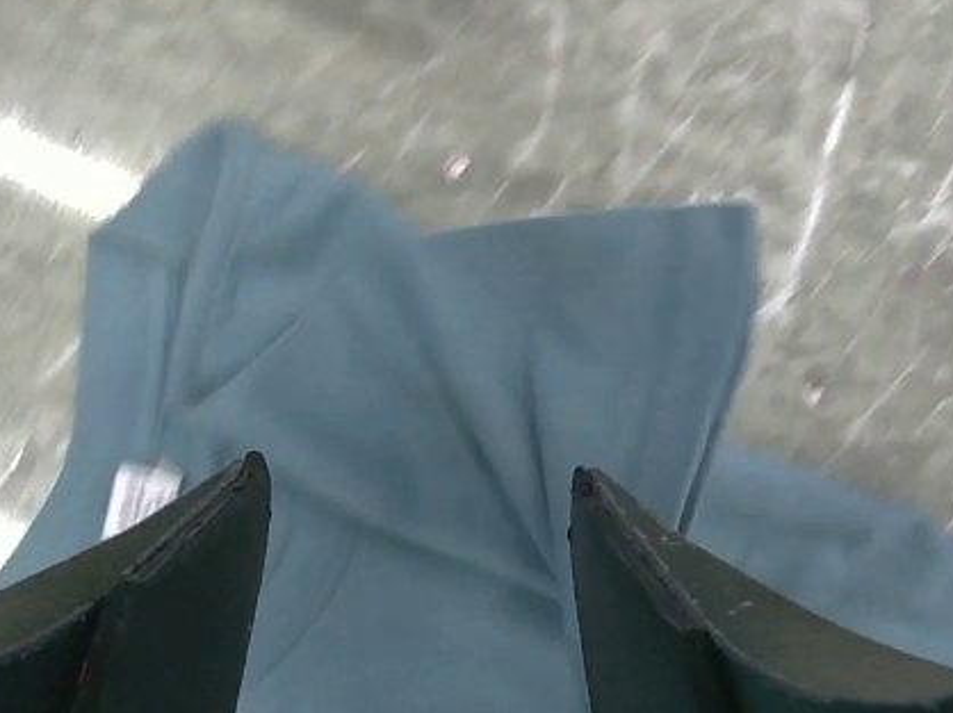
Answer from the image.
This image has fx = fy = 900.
Input: How far apart are the jaw tips and the cloth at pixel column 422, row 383?
Output: Roughly 174 millimeters.
Input: L/R offset to the small white tag from the tips?
Output: 97 millimeters to the left.
Input: How far away along the pointing direction is the small white tag from the gripper fingertips?
Output: Roughly 76 millimeters.
